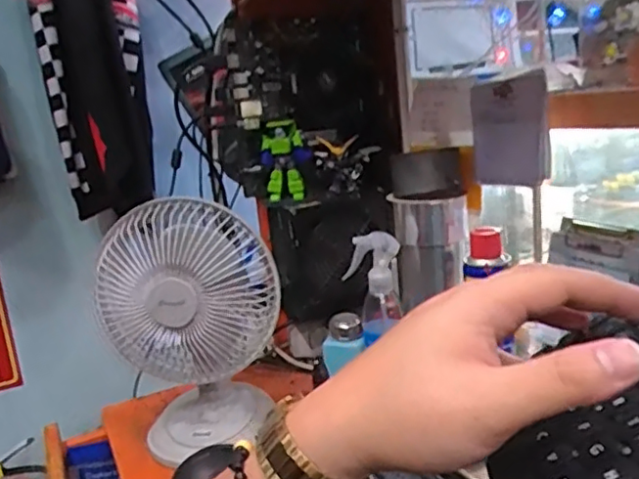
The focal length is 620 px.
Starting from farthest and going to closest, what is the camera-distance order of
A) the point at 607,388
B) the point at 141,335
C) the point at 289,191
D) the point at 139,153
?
1. the point at 139,153
2. the point at 289,191
3. the point at 141,335
4. the point at 607,388

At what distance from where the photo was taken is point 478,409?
0.796 ft

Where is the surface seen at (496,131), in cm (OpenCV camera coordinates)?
(19.3, -11.8, 67.1)

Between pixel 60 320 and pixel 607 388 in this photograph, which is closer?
pixel 607 388

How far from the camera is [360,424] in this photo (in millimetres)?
264

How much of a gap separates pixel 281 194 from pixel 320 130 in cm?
11.2

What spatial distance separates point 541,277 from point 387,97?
23.68 inches

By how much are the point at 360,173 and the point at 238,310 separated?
0.917ft

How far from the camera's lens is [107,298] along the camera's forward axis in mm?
662

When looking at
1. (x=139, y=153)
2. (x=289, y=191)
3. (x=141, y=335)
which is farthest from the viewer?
(x=139, y=153)

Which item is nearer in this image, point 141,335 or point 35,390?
point 141,335

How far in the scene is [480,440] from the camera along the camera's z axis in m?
0.247

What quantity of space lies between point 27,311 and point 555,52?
114.4 cm

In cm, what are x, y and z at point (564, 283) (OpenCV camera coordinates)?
(11.3, 2.1, 28.5)

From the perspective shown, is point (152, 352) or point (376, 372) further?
point (152, 352)

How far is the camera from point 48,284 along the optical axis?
1329mm

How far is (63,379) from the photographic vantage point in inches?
53.00

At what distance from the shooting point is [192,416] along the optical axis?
70.6 centimetres

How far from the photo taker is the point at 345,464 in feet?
0.876

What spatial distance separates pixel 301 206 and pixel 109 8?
76.5 cm

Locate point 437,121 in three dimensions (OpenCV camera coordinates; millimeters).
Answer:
(144, -144, 752)

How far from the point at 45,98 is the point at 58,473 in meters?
0.829

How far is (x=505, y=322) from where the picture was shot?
282mm
